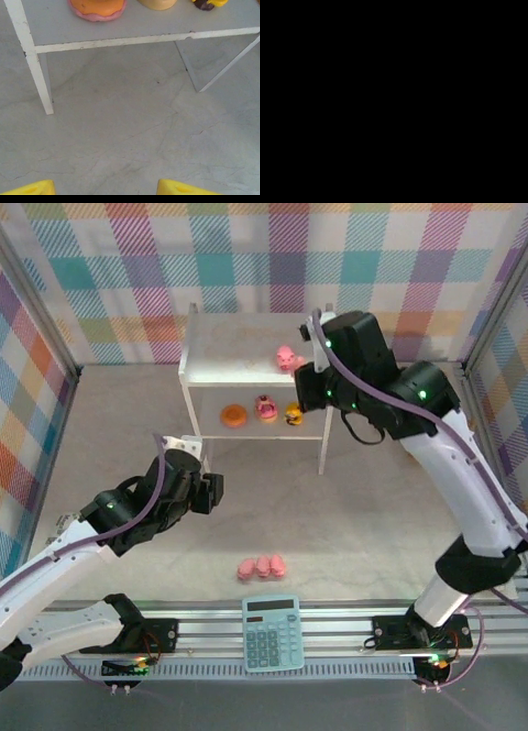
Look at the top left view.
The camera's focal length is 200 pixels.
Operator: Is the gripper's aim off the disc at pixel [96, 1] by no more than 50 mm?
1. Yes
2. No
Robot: 2
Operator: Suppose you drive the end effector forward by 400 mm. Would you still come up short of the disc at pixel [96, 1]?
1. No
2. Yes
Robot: 1
